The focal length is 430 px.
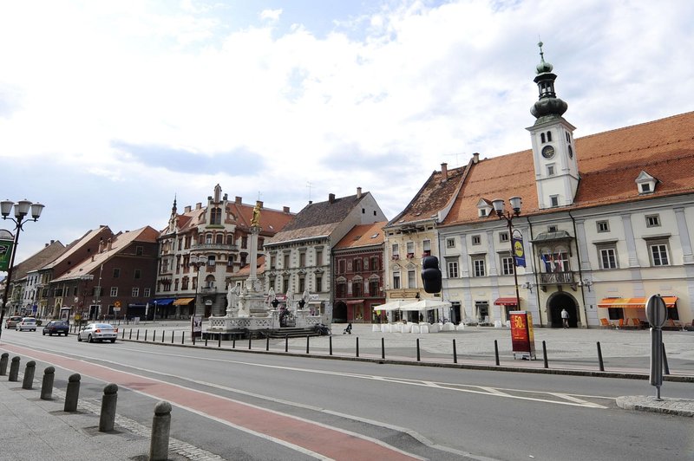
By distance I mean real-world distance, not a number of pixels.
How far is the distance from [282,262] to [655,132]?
45.4 m

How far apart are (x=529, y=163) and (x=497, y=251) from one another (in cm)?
1130

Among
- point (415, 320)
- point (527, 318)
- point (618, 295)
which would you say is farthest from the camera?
point (415, 320)

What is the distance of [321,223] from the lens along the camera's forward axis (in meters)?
60.2

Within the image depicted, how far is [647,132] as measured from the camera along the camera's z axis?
3906 centimetres

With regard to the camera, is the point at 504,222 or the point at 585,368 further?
the point at 504,222

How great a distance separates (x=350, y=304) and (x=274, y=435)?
4649cm

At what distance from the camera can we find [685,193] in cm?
3200

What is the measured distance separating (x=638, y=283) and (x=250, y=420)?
117 ft

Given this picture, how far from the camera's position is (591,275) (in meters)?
35.8

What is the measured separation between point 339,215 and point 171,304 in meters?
34.6

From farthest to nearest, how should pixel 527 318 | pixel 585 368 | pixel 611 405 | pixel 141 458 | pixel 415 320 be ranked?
pixel 415 320, pixel 527 318, pixel 585 368, pixel 611 405, pixel 141 458

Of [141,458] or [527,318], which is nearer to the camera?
[141,458]

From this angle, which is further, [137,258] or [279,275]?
[137,258]

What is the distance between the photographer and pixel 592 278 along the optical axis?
35.7m

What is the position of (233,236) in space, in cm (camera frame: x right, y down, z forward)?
(-1865, 107, 7025)

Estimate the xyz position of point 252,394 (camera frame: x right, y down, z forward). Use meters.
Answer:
(-2.26, 3.91, 10.15)

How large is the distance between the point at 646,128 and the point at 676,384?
37.2m

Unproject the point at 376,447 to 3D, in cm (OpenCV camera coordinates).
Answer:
(42, 302, 593)

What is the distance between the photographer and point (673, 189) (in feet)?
108

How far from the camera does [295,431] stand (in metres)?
6.91

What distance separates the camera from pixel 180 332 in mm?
42375

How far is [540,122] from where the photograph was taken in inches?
1620
